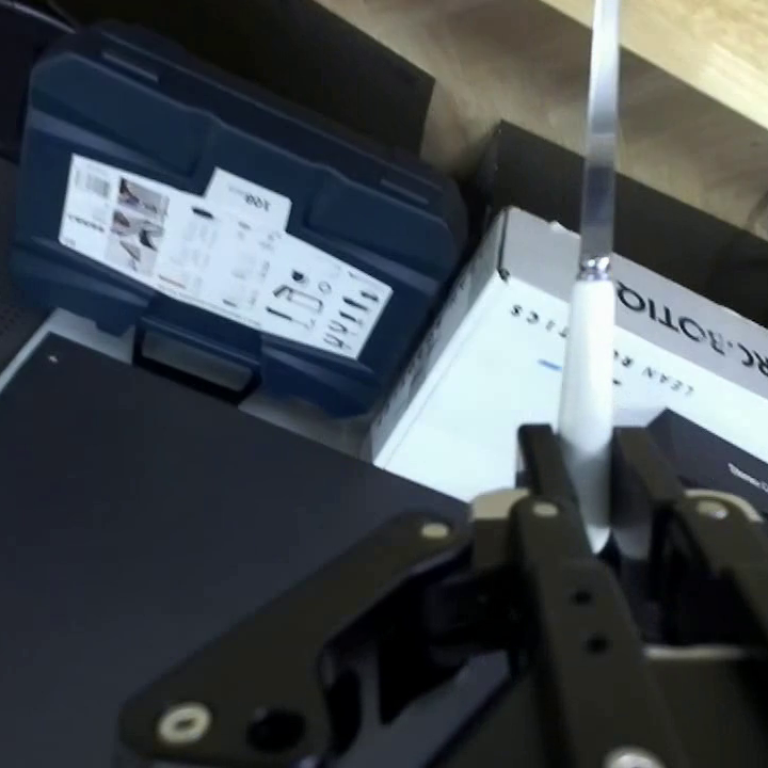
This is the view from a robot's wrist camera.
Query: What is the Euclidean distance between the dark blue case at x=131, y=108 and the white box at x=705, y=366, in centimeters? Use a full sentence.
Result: The distance of the dark blue case at x=131, y=108 from the white box at x=705, y=366 is about 50.4 centimeters.
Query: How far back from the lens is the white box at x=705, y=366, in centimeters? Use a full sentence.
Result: Along the camera's viewing axis, the white box at x=705, y=366 is 64.3 centimeters out.
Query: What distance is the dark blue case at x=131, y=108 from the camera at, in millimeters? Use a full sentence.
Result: The distance from the camera to the dark blue case at x=131, y=108 is 617 millimeters.
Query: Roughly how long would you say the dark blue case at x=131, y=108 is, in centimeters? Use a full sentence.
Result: In real life, the dark blue case at x=131, y=108 is about 36.9 centimeters long.
